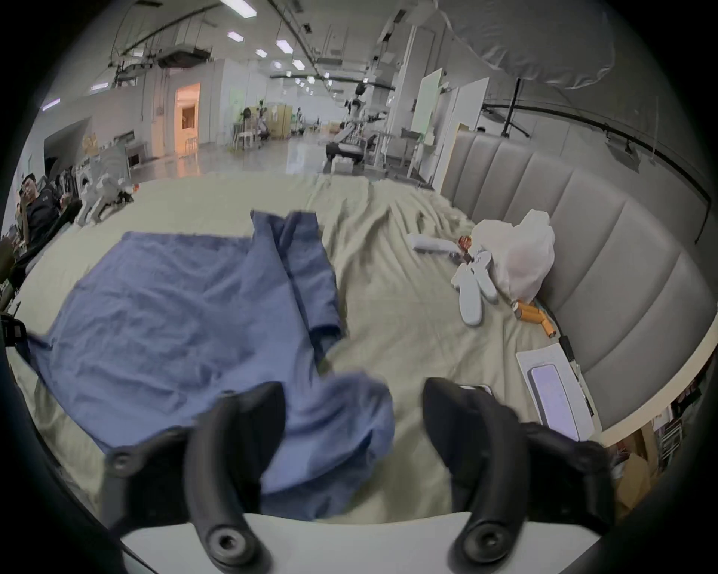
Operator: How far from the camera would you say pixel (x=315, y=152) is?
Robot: 421.8 centimetres
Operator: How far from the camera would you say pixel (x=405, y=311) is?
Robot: 33.0 centimetres
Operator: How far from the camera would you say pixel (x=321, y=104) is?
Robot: 479.6 centimetres
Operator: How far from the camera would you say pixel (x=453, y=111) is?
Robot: 217.1 centimetres
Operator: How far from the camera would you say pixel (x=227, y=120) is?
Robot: 418.2 centimetres
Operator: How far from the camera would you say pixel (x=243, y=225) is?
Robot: 43.9 centimetres
